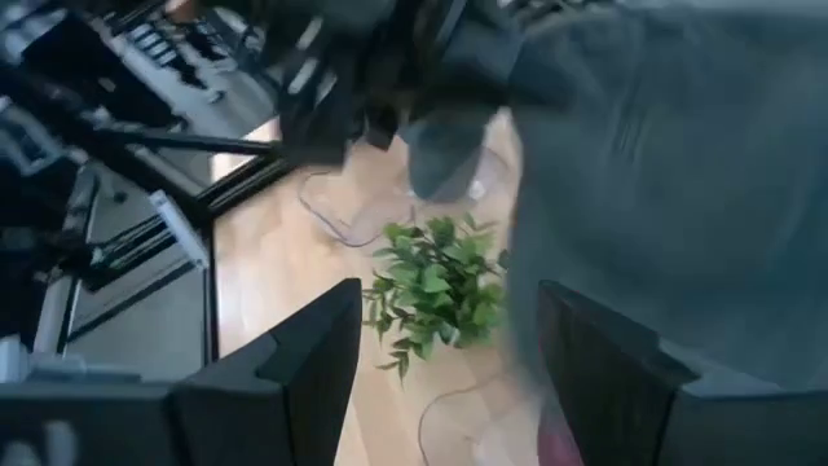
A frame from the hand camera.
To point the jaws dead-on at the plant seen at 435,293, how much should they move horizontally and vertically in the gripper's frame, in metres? Right 0.008 metres, down 0.121 metres.
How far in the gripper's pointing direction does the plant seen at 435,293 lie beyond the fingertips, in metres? 0.228 metres.
